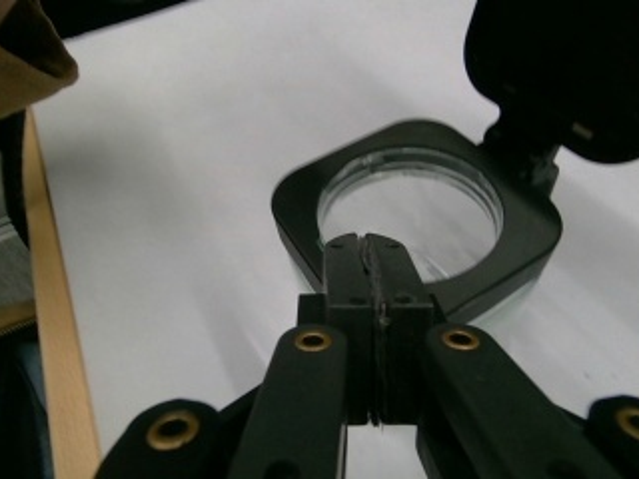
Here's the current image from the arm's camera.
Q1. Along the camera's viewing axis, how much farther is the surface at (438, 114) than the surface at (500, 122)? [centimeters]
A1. Around 14.3 cm.

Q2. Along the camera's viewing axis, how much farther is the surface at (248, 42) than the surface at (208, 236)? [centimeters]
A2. Around 13.0 cm.

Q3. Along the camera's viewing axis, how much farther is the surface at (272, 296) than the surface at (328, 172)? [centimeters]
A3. Around 7.3 cm.

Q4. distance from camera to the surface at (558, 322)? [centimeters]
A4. Around 19.2 cm.

